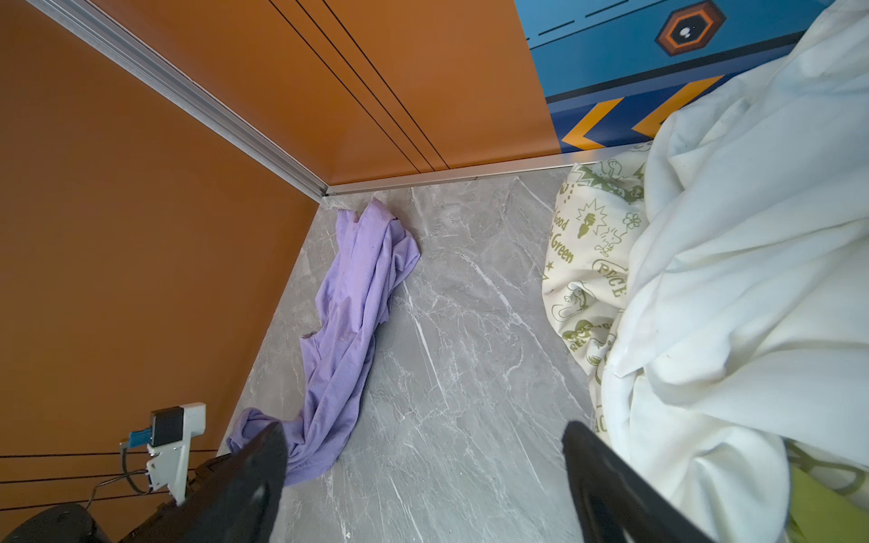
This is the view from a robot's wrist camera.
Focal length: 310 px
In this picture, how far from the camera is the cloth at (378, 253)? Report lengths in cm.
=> 47.7 cm
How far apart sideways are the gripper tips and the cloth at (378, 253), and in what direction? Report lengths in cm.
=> left 6.7 cm
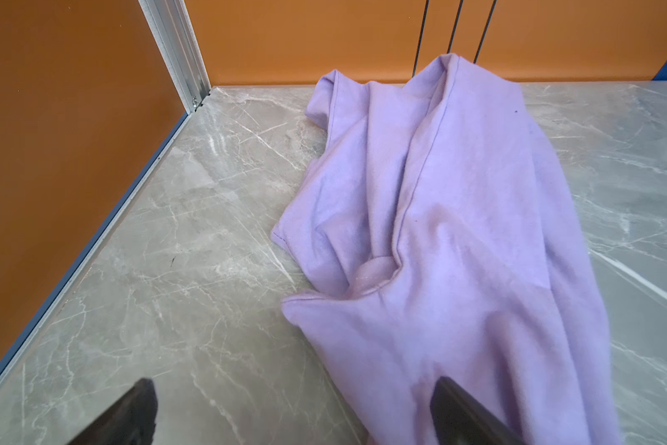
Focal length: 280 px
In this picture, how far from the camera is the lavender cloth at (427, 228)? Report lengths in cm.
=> 17.8 cm
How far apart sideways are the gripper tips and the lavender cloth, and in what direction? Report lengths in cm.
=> right 8.4 cm
